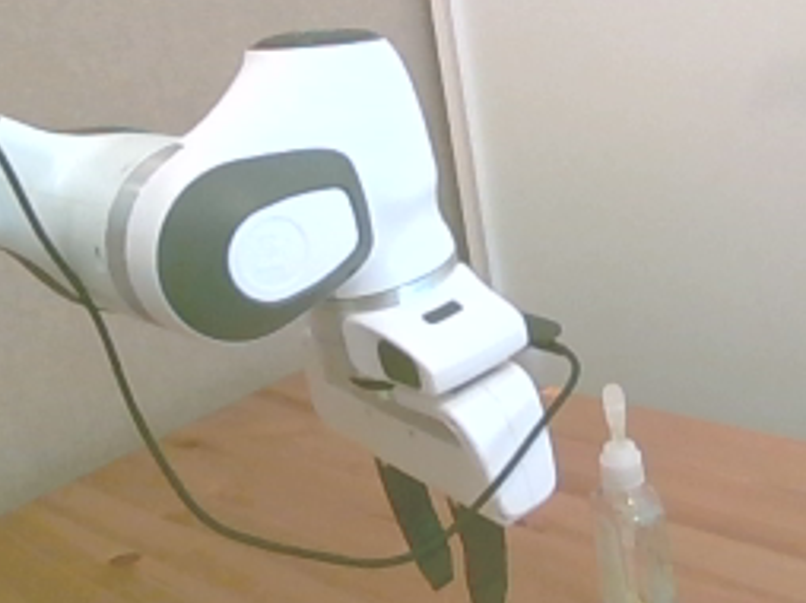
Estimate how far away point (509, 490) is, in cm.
63.2
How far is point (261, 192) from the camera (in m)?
0.566
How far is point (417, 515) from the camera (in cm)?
75.7
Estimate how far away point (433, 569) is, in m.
0.770
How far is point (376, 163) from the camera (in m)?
0.624
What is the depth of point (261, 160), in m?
0.578
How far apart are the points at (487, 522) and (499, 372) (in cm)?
10.5
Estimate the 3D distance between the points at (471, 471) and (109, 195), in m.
0.226
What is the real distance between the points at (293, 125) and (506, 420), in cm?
17.9
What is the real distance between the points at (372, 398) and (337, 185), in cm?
17.1
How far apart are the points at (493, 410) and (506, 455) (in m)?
0.024
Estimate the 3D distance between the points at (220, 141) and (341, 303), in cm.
11.2
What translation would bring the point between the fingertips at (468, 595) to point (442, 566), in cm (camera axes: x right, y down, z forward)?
-1.7, -1.1, 2.0
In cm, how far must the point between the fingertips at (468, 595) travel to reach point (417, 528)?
5.0
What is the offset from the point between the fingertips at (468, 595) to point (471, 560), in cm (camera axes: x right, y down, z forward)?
0.5, -3.5, -4.9
